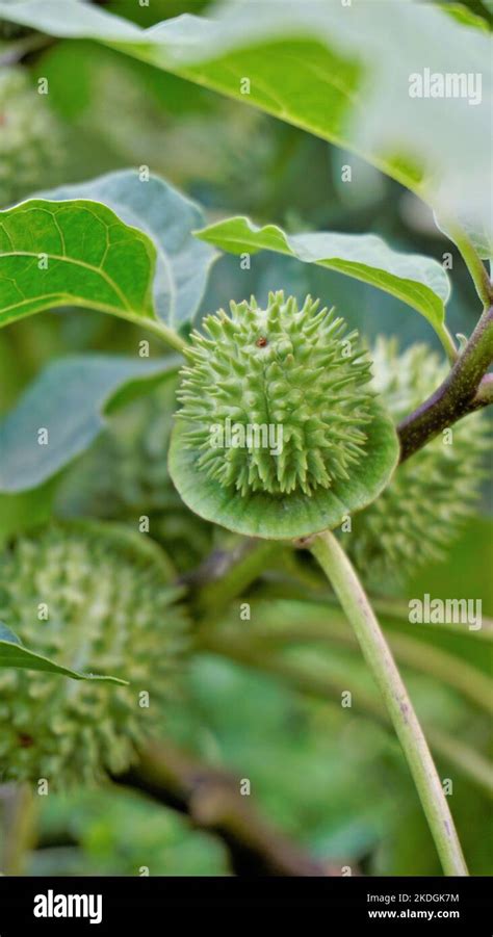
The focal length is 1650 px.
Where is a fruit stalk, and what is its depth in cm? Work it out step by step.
Location: (394, 699)
Endpoints: (326, 530), (463, 874)
Size in pixels = √((463 - 326)² + (874 - 530)²) = 370 px
Real size ≈ 6.1 cm
Distance from the camera = focal length × real size / size in pixels = 1650 × 6.1 / 370 = 27.2 cm
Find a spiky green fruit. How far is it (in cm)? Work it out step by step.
Location: (278, 421)
Endpoints: (269, 294), (286, 536)
Size in pixels = √((286 - 269)² + (536 - 294)²) = 243 px
Real size ≈ 4.2 cm
Distance from the camera = focal length × real size / size in pixels = 1650 × 4.2 / 243 = 28.5 cm
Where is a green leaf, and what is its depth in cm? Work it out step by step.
Location: (346, 261)
Endpoints: (205, 228), (448, 290)
Size in pixels = √((448 - 205)² + (290 - 228)²) = 251 px
Real size ≈ 4.3 cm
Distance from the camera = focal length × real size / size in pixels = 1650 × 4.3 / 251 = 28.3 cm
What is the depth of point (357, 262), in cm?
27.5
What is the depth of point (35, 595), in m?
0.35
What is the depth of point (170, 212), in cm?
34.3
